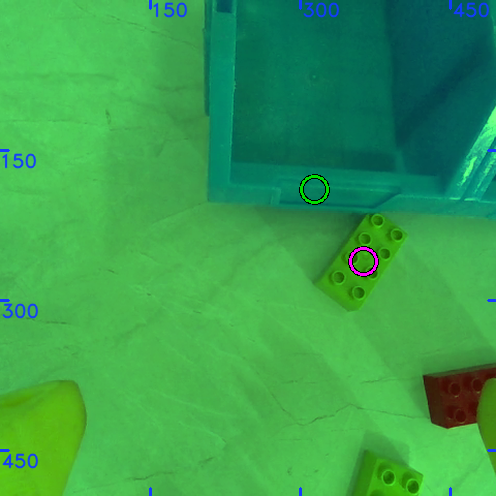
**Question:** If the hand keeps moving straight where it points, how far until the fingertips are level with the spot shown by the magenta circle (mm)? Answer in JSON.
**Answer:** {"answer_mm": 166}

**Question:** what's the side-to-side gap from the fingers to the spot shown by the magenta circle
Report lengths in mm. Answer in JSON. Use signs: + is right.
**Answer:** {"right_mm": 56}

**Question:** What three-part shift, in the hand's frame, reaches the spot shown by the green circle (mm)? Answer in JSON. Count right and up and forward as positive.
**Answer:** {"right_mm": 21, "up_mm": 1, "forward_mm": 157}

